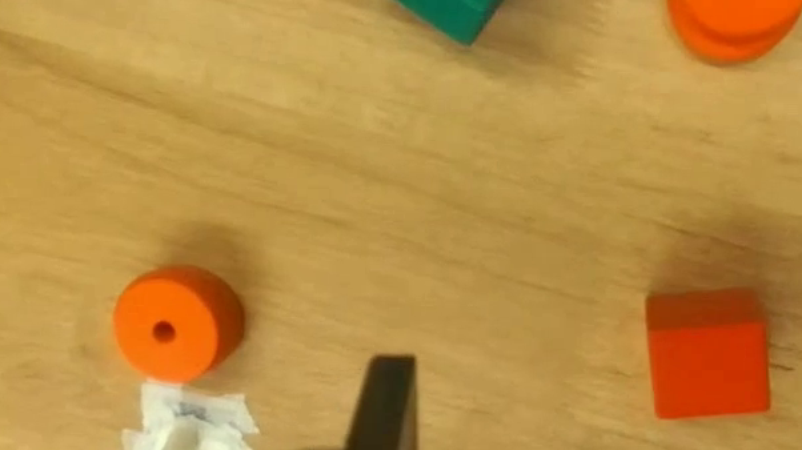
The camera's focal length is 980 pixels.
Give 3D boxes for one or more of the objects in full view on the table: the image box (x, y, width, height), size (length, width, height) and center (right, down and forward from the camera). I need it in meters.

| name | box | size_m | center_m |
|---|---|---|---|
| red cube | [646, 289, 124, 130] | [0.032, 0.032, 0.034] | [0.090, 0.035, 0.283] |
| orange cylinder | [113, 265, 132, 118] | [0.035, 0.035, 0.021] | [-0.070, 0.030, 0.326] |

